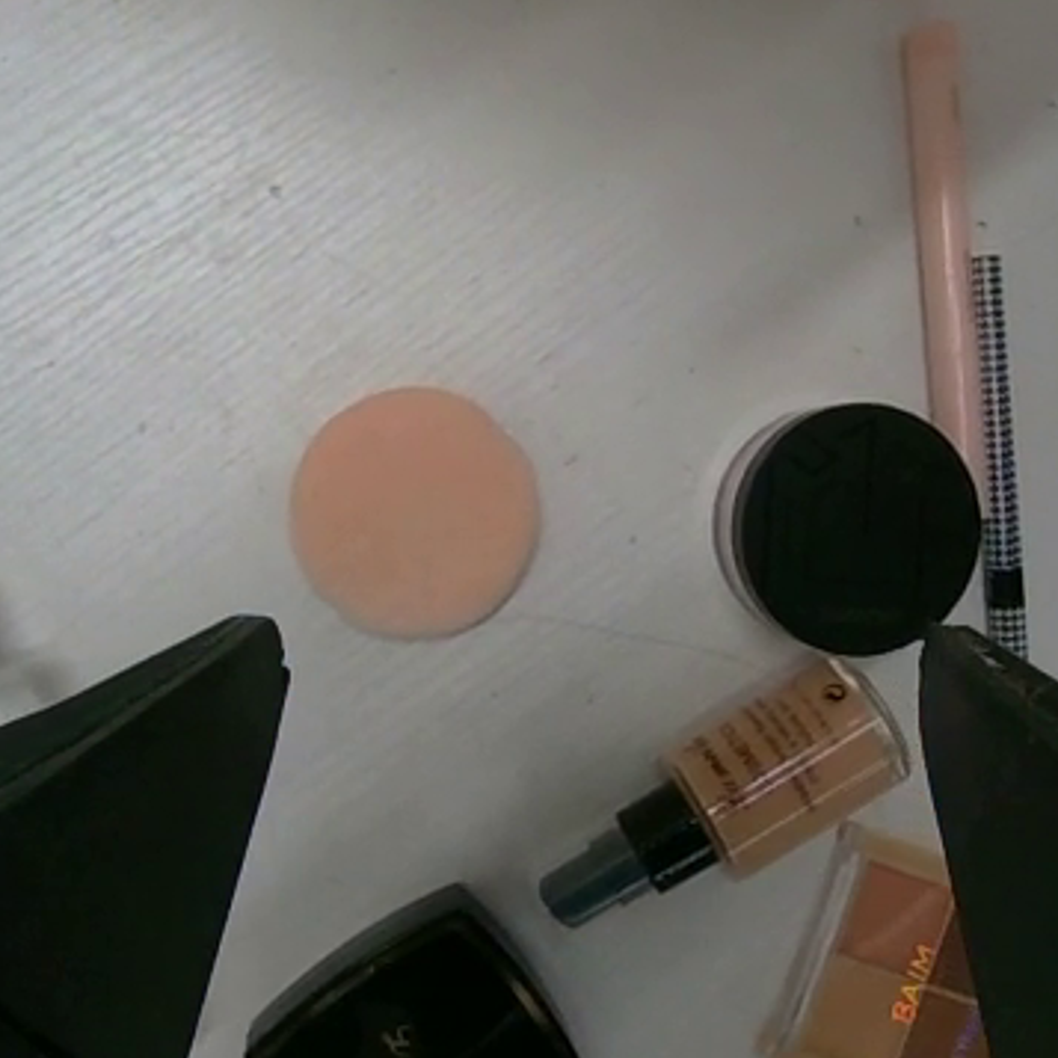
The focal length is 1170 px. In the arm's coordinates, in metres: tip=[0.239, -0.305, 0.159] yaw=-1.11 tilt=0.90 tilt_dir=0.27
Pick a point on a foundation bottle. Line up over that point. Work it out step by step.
Foundation bottle: pixel (748, 783)
Where the gripper would land: (484, 584)
Error right in the image ≈ 0.060 m
Error up in the image ≈ -0.046 m
Image right, in the arm's axes = (cos(yaw), sin(yaw)) = (cos(-1.11), sin(-1.11)) = (0.445, -0.896)
Image up, in the arm's axes = (-sin(yaw), cos(yaw)) = (0.896, 0.445)
Move = error right × image right + error up × image up = 0.060 × (0.445, -0.896) + (-0.046) × (0.896, 0.445) = (-0.015, -0.074) m
Target = tip + move = (0.239, -0.305) + (-0.015, -0.074) = (0.224, -0.379) m
Distance to move = √((-0.015)² + (-0.074)²) = 0.076 m
Lined up before the move (within 0.02 m)? 0.076 ≥ 0.02, so no
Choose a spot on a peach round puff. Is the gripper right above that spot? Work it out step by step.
Peach round puff: pixel (416, 511)
Where the gripper would land: (484, 584)
Error right in the image ≈ -0.017 m
Error up in the image ≈ 0.017 m
Image right, in the arm's axes = (cos(yaw), sin(yaw)) = (cos(-1.11), sin(-1.11)) = (0.445, -0.896)
Image up, in the arm's axes = (-sin(yaw), cos(yaw)) = (0.896, 0.445)
Move = error right × image right + error up × image up = -0.017 × (0.445, -0.896) + 0.017 × (0.896, 0.445) = (0.008, 0.023) m
Target = tip + move = (0.239, -0.305) + (0.008, 0.023) = (0.247, -0.282) m
Distance to move = √(0.008² + 0.023²) = 0.024 m
Lined up (within 0.02 m)? 0.024 ≥ 0.02, so no
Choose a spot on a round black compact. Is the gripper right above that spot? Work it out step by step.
Round black compact: pixel (854, 529)
Where the gripper would land: (484, 584)
Error right in the image ≈ 0.087 m
Error up in the image ≈ 0.014 m
Image right, in the arm's axes = (cos(yaw), sin(yaw)) = (cos(-1.11), sin(-1.11)) = (0.445, -0.896)
Image up, in the arm's axes = (-sin(yaw), cos(yaw)) = (0.896, 0.445)
Move = error right × image right + error up × image up = 0.087 × (0.445, -0.896) + 0.014 × (0.896, 0.445) = (0.051, -0.072) m
Target = tip + move = (0.239, -0.305) + (0.051, -0.072) = (0.290, -0.377) m
Distance to move = √(0.051² + (-0.072)²) = 0.088 m
Lined up (within 0.02 m)? 0.088 ≥ 0.02, so no
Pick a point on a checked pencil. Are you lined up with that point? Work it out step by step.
Checked pencil: pixel (994, 448)
Where the gripper would land: (484, 584)
Error right in the image ≈ 0.137 m
Error up in the image ≈ 0.035 m
Image right, in the arm's axes = (cos(yaw), sin(yaw)) = (cos(-1.11), sin(-1.11)) = (0.445, -0.896)
Image up, in the arm's axes = (-sin(yaw), cos(yaw)) = (0.896, 0.445)
Move = error right × image right + error up × image up = 0.137 × (0.445, -0.896) + 0.035 × (0.896, 0.445) = (0.092, -0.107) m
Target = tip + move = (0.239, -0.305) + (0.092, -0.107) = (0.331, -0.412) m
Distance to move = √(0.092² + (-0.107)²) = 0.141 m
Lined up (within 0.02 m)? 0.141 ≥ 0.02, so no
